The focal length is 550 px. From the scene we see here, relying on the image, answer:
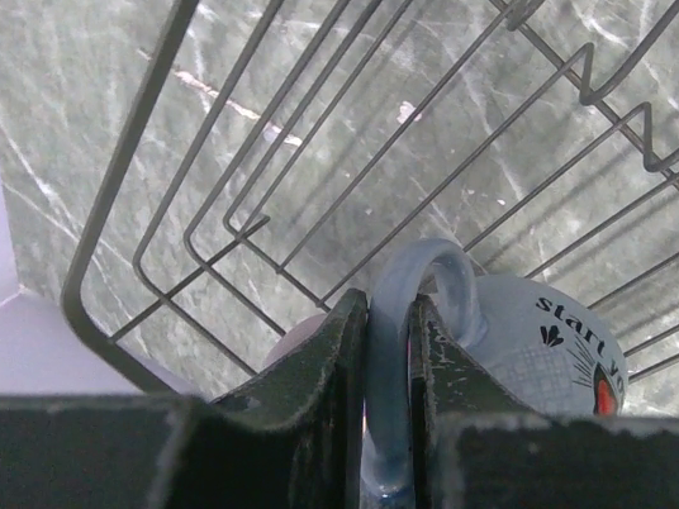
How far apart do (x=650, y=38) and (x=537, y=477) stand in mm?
215

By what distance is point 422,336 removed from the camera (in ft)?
0.353

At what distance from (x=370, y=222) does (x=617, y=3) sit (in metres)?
0.162

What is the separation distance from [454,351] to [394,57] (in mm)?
181

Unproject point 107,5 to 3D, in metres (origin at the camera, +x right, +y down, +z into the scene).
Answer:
(-0.122, -0.132, 0.304)

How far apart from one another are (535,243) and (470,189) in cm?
4.3

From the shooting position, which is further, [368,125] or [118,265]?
[118,265]

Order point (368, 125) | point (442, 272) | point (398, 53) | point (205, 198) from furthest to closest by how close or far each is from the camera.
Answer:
point (205, 198) > point (368, 125) > point (398, 53) > point (442, 272)

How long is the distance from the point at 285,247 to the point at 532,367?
0.735ft

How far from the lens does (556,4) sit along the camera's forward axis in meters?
0.201

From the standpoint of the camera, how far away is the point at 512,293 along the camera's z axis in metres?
0.161

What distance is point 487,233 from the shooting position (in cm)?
27.2

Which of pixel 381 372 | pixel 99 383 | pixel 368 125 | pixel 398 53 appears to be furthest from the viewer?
pixel 99 383

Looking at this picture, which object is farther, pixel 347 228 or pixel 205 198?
pixel 205 198

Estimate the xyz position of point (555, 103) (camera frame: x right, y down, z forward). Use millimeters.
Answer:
(92, -65, 222)

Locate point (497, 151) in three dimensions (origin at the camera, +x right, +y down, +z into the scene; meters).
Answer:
(0.074, -0.048, 0.246)

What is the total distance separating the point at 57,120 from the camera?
14.80 inches

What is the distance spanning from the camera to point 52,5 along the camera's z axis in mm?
322

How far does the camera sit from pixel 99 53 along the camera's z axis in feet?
1.070

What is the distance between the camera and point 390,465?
121mm

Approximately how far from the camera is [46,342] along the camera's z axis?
52.0 cm

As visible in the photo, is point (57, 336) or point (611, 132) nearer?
point (611, 132)

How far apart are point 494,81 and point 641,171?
0.075 metres
